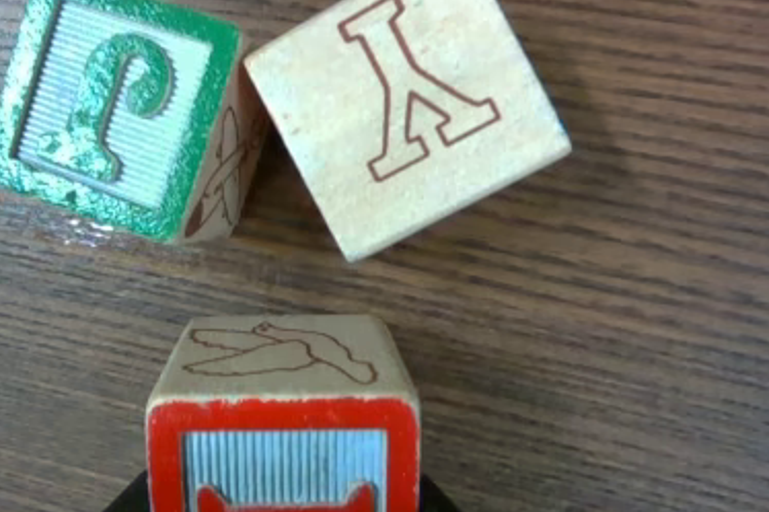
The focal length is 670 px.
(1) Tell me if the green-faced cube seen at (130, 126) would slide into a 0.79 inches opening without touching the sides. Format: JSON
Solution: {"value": false}
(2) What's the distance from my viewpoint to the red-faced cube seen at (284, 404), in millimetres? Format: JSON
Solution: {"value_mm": 72}
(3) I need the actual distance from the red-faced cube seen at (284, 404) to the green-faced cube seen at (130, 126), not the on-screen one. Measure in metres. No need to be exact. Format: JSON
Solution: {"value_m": 0.04}
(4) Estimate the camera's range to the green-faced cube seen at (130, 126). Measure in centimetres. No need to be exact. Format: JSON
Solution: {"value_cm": 9}
